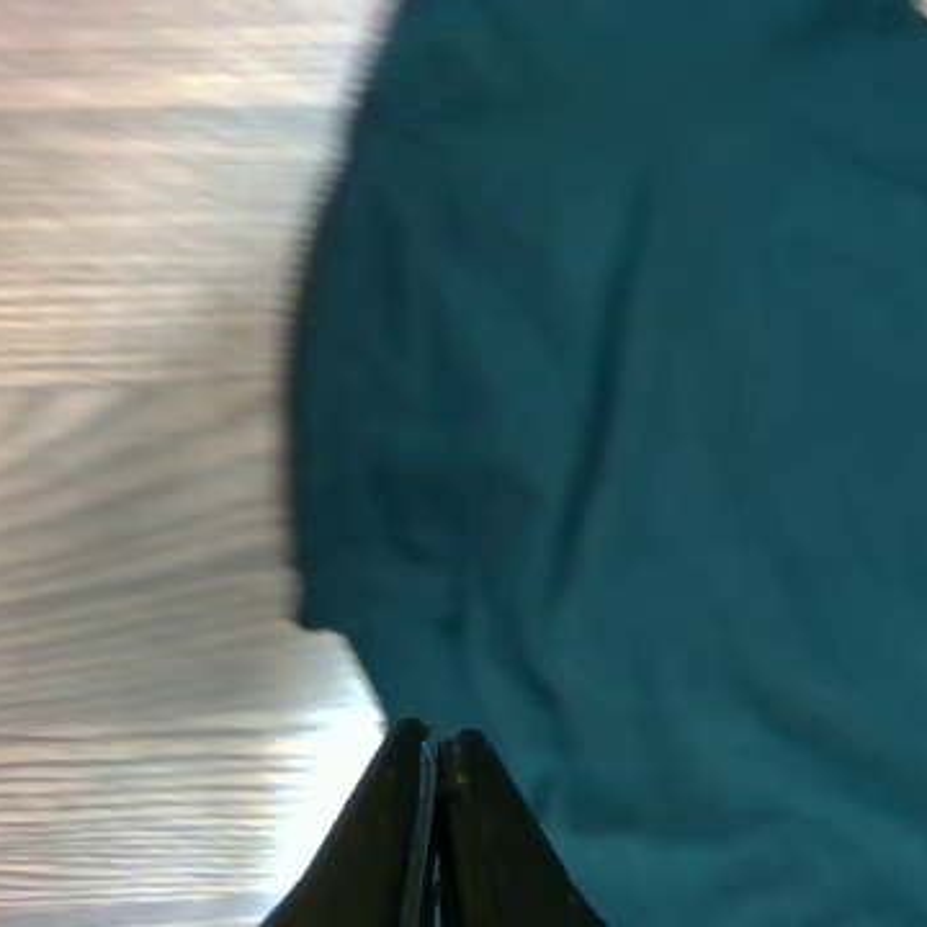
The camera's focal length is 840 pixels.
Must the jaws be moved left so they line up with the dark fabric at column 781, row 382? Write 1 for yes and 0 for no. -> 0
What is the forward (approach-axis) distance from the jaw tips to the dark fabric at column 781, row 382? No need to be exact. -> 22 cm
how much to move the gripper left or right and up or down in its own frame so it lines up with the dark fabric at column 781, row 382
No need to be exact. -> right by 12 cm / down by 3 cm
